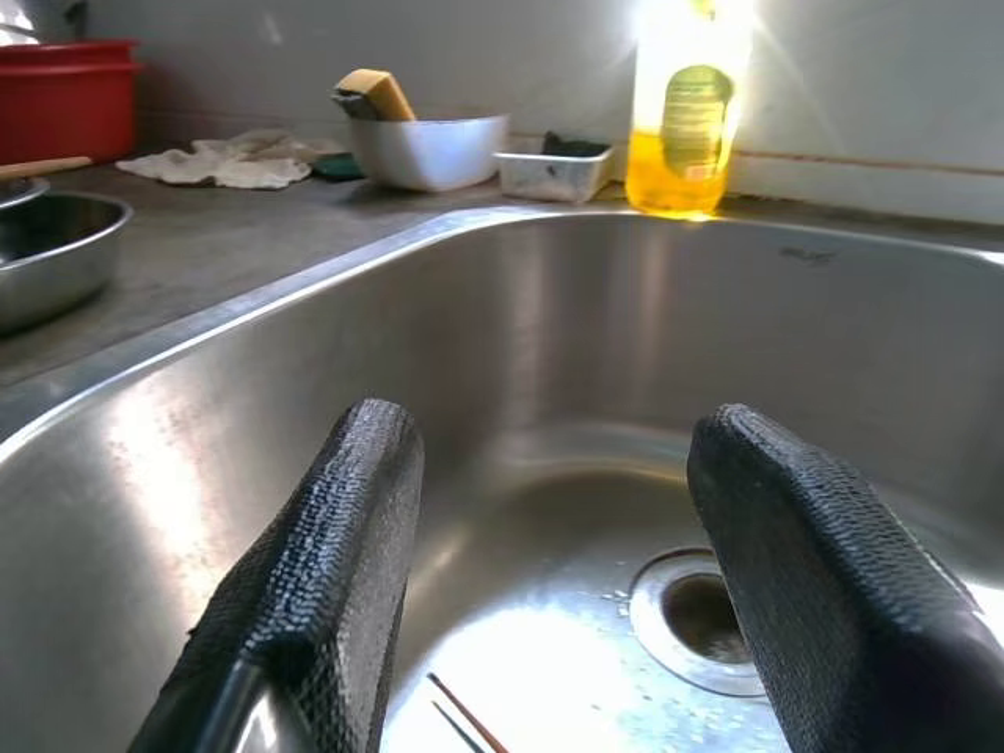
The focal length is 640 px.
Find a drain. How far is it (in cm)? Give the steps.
Pixel: (700, 618)
Edge pixels: (660, 557), (710, 691)
Span in the image = sqrt((710 - 660)**2 + (691 - 557)**2) = 143 px
Real span ~ 8.9 cm
Distance from the camera = focal length * real span / span in the image = 640 * 8.9 / 143 = 39.8 cm
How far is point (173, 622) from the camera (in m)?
0.251
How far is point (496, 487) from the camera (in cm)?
45.6
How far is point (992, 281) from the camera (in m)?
0.358
